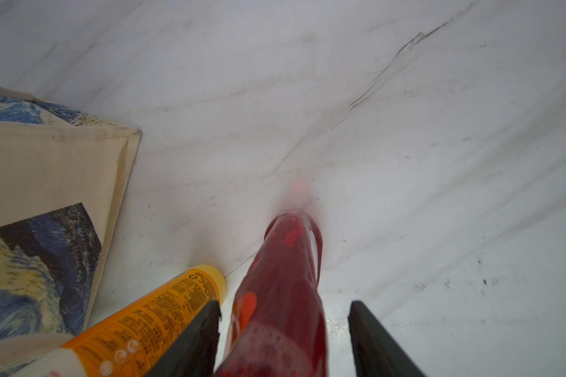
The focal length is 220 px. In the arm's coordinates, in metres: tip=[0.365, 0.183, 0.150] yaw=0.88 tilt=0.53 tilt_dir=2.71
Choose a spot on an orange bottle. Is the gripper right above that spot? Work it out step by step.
Orange bottle: pixel (152, 318)
Going straight down, the gripper lands at: (284, 315)
Error right in the picture ≈ -0.093 m
Error up in the picture ≈ -0.027 m
Picture right, in the arm's axes = (cos(yaw), sin(yaw)) = (cos(0.88), sin(0.88)) = (0.637, 0.771)
Picture up, in the arm's axes = (-sin(yaw), cos(yaw)) = (-0.771, 0.637)
Move = error right * picture right + error up * picture up = -0.093 * (0.637, 0.771) + (-0.027) * (-0.771, 0.637) = (-0.038, -0.089) m
New position = tip + move = (0.365, 0.183) + (-0.038, -0.089) = (0.327, 0.094) m
Length of the move = sqrt((-0.038)^2 + (-0.089)^2) = 0.097 m
Lined up (within 0.02 m)? 0.097 >= 0.02, so no
